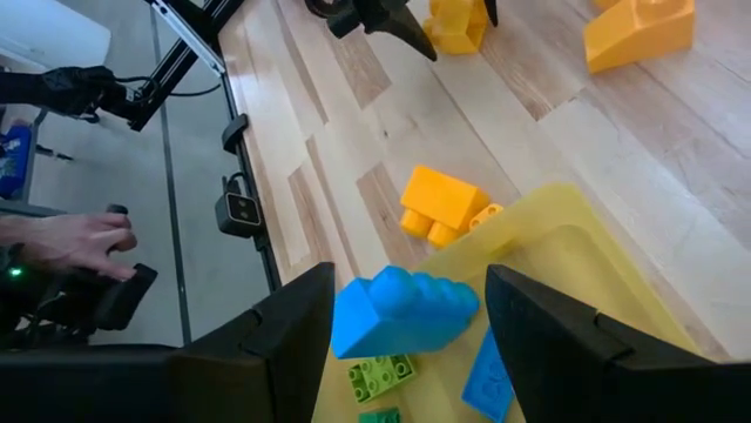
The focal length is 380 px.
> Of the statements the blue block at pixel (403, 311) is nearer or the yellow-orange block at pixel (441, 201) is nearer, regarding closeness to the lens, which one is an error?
the yellow-orange block is nearer
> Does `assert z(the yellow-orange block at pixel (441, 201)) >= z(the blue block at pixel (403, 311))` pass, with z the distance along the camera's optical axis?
yes
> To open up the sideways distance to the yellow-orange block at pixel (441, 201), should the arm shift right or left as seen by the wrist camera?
left
